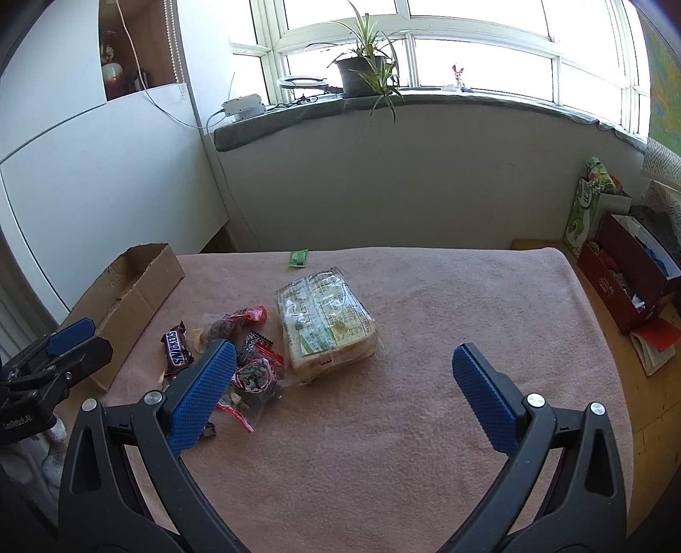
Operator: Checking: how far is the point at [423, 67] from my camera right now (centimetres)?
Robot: 101.2 centimetres.
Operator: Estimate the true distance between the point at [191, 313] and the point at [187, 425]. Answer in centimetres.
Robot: Straight line: 29.8 centimetres.
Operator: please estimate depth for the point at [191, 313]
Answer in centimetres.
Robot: Depth: 31.4 centimetres.
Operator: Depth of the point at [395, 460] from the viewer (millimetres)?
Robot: Close to 151 millimetres.
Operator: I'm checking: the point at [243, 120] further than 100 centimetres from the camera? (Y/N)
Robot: N.
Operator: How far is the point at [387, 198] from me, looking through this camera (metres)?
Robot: The camera is 0.706 metres from the point at [387, 198].
